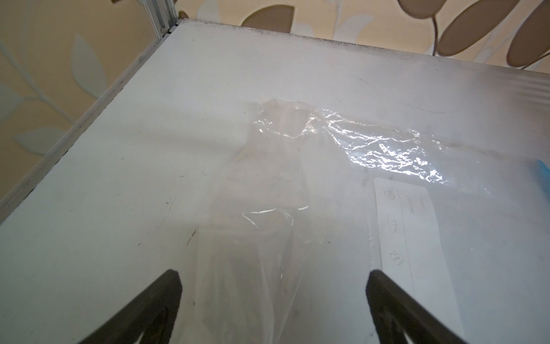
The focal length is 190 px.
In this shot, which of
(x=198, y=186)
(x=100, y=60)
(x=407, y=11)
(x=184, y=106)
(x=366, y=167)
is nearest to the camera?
(x=198, y=186)

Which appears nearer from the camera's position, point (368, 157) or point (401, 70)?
point (368, 157)

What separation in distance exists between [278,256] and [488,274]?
0.549ft

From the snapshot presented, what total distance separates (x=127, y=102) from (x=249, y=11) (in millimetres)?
272

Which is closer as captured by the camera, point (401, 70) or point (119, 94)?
point (119, 94)

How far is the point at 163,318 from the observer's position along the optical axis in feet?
0.27

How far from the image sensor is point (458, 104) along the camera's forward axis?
26.4 centimetres

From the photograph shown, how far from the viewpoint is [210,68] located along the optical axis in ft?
0.89

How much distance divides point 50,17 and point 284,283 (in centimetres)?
36.2

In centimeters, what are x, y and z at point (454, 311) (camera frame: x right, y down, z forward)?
(13.0, 9.4, 13.7)

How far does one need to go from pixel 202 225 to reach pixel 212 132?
97 mm

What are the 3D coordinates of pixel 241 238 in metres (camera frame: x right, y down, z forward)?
(-0.027, 0.050, 0.154)

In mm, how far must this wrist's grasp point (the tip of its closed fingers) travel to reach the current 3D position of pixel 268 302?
52

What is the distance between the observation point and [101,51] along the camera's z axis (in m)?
0.28

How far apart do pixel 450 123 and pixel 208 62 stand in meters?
0.33

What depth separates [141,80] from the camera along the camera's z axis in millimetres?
247

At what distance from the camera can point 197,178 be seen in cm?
18.0

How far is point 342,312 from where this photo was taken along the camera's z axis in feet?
0.44

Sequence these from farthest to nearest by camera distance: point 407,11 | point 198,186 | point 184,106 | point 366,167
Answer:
point 407,11 → point 184,106 → point 366,167 → point 198,186

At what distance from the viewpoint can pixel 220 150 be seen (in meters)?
0.20

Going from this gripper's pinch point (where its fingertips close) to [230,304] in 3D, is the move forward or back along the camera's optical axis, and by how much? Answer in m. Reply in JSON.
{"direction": "forward", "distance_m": 0.037}

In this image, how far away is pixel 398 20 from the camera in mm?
331

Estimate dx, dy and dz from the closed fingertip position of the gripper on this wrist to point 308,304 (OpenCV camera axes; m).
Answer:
(0.024, 0.036, 0.040)

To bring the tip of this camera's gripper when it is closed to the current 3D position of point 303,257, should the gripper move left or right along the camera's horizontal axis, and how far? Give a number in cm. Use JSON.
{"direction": "right", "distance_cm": 2.3}

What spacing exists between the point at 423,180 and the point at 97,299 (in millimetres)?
288

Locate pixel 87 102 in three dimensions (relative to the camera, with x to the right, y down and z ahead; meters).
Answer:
(-0.263, -0.091, 0.268)

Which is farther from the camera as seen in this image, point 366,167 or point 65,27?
point 65,27
